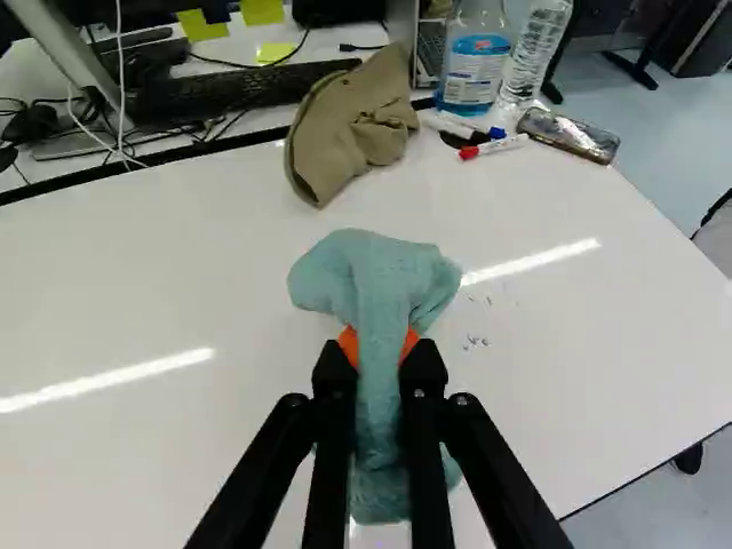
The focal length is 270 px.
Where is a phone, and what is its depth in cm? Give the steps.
Location: (593, 143)
Endpoints: (521, 117), (616, 152)
Size in pixels = √((616 − 521)² + (152 − 117)²) = 101 px
Real size ≈ 16.4 cm
Depth = focal length × real size ÷ size in pixels = 270 × 16.4 ÷ 101 = 43.8 cm
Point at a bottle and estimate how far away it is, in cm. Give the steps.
Location: (478, 31)
Endpoints: (445, 52), (504, 60)
Size in pixels = √((504 − 445)² + (60 − 52)²) = 60 px
Real size ≈ 9.7 cm
Depth = focal length × real size ÷ size in pixels = 270 × 9.7 ÷ 60 = 43.6 cm
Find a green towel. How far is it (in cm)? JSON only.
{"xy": [384, 285], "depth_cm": 13.7}
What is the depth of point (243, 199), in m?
0.408
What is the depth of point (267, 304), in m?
0.324
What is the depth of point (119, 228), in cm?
37.9
